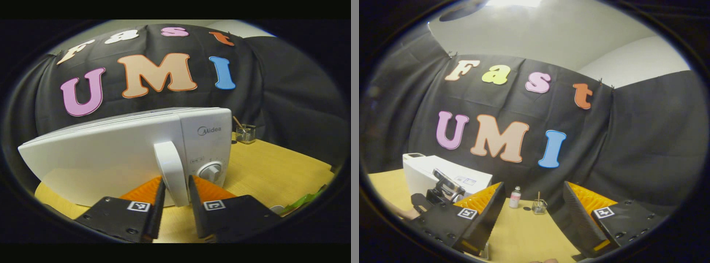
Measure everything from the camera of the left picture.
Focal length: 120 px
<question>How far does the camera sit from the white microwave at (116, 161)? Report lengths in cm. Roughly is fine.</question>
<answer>11 cm.</answer>
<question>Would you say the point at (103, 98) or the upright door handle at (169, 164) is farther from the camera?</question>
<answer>The point at (103, 98).</answer>
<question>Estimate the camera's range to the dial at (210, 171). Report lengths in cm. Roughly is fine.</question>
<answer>14 cm.</answer>
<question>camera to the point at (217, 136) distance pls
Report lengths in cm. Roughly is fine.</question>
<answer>14 cm.</answer>
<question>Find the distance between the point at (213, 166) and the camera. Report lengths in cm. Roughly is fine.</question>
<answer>15 cm.</answer>
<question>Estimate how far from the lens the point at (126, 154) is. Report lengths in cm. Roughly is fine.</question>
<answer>11 cm.</answer>
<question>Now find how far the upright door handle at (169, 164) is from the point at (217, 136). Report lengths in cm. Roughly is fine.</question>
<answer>7 cm.</answer>
